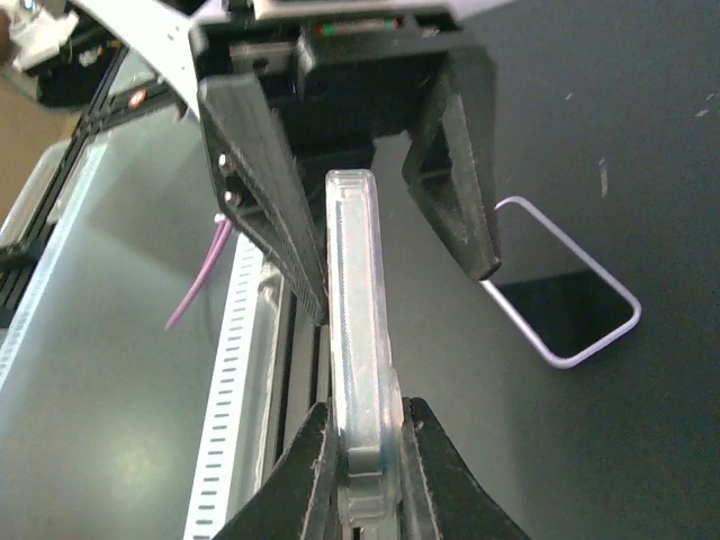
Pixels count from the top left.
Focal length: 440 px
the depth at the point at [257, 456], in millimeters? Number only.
381
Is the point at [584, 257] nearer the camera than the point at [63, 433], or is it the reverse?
point at [584, 257]
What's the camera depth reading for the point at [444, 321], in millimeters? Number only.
378
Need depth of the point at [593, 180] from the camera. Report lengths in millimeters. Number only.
391
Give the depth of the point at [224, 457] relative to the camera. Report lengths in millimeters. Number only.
392
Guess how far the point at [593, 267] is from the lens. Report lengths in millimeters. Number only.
352
